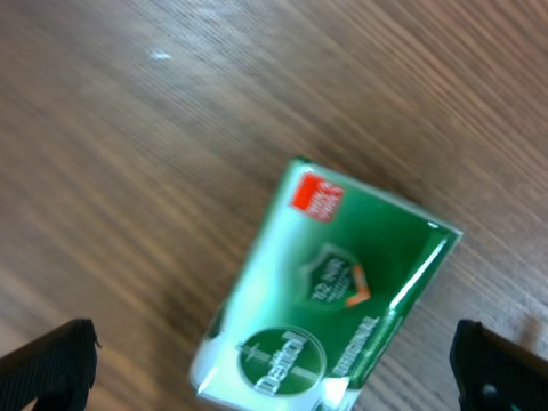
In terms of distance to the camera, which is greater: the surface at (410, 22) or the surface at (32, 319)?
Answer:
the surface at (32, 319)
Estimate how far from the lens the surface at (110, 370) is. Answer in cm.
Answer:
15.8 cm
Calculate the distance from the surface at (331, 388) to the surface at (146, 238). Answer in cm.
Answer:
8.8 cm
The surface at (113, 69) is how far from the camera? Answer in cm.
Answer:
13.0 cm
Is the gap between the camera and the surface at (467, 131) smaller than 20 cm? True or false?
Answer:
true
The surface at (32, 319) to the surface at (113, 69), how far? Answer in cm.
Answer:
10.7 cm
Please tell me the depth of the surface at (331, 388) as seen from the camera. Answer in cm.
Answer:
12.8 cm
distance camera the surface at (146, 238)
Answer in cm.
Answer:
14.4 cm
